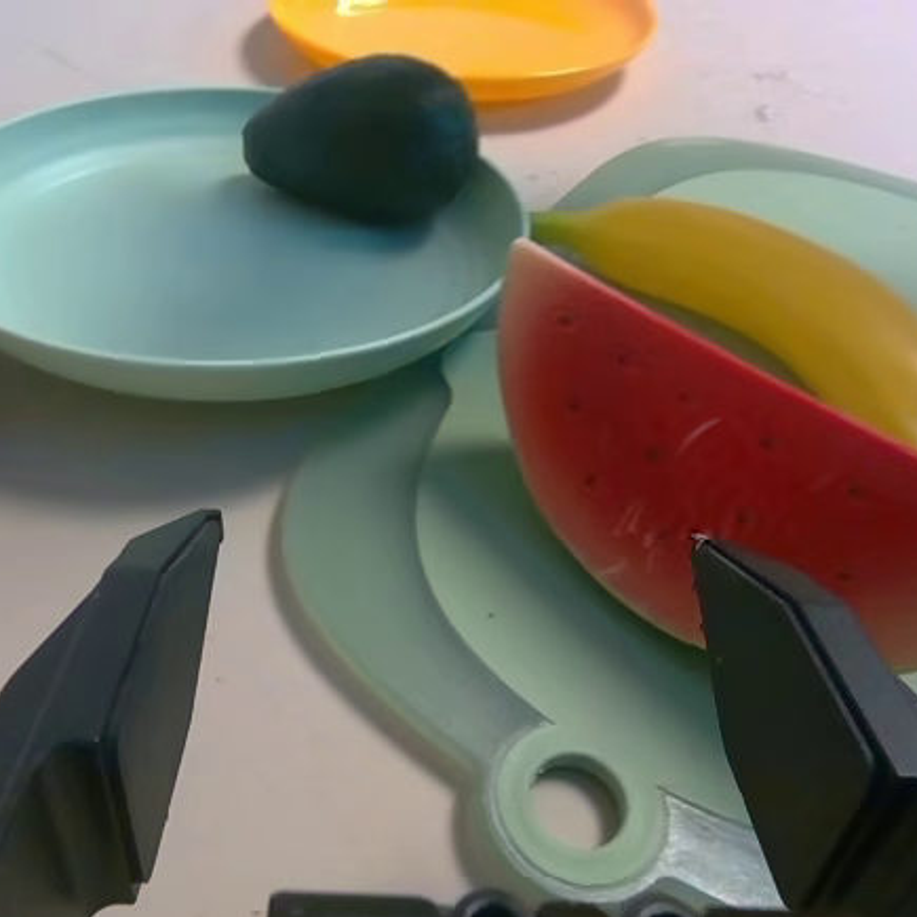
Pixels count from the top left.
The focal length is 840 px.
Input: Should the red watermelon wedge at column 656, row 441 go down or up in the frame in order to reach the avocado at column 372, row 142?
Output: up
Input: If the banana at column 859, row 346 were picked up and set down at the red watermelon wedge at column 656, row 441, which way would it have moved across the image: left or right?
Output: left
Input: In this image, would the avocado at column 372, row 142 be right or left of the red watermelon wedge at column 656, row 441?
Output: left
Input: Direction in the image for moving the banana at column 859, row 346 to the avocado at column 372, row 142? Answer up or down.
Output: up
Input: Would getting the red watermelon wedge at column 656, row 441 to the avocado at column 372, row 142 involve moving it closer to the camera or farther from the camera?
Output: farther
